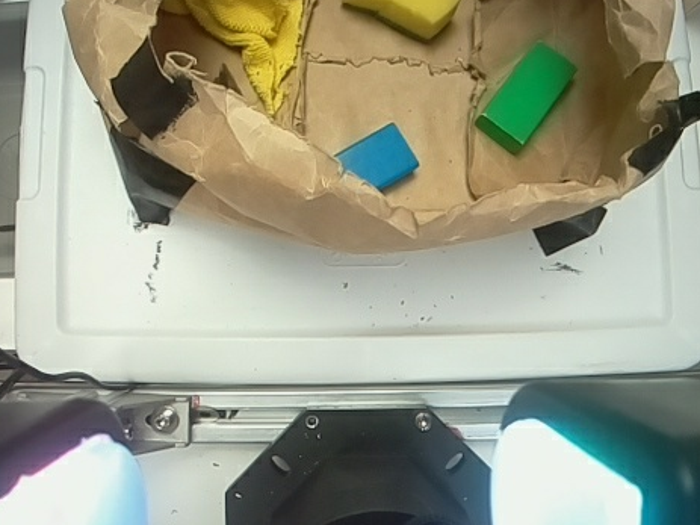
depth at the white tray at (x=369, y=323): 29cm
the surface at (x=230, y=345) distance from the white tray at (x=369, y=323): 8cm
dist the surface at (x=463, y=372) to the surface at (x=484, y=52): 19cm
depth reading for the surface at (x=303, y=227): 18cm
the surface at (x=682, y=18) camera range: 32cm
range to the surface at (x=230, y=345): 28cm
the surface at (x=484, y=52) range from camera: 30cm
